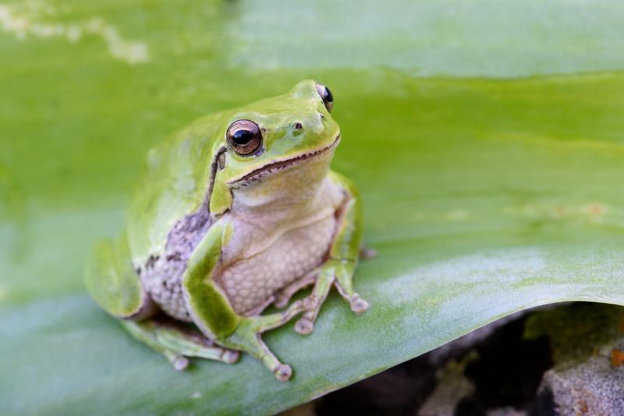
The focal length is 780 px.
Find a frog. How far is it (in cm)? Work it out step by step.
Position in the image: (235, 232)
Edges: (139, 339), (333, 96)
Size in the image = sqrt((333 - 139)**2 + (339 - 96)**2) = 311 px
Real size ~ 3.6 cm
Depth = focal length * real size / size in the image = 780 * 3.6 / 311 = 9.0 cm
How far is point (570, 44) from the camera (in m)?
0.089
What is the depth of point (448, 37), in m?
0.095
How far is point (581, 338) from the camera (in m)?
0.087
